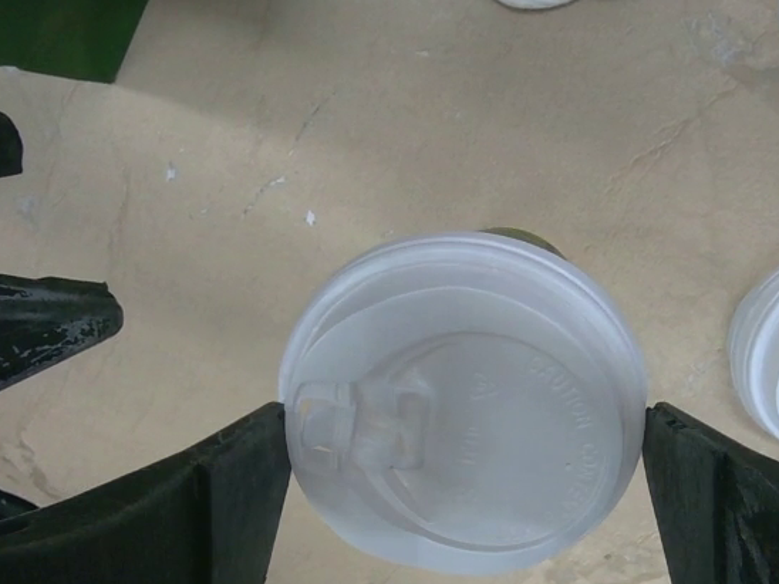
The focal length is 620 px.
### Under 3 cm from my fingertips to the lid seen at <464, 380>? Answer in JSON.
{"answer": true}

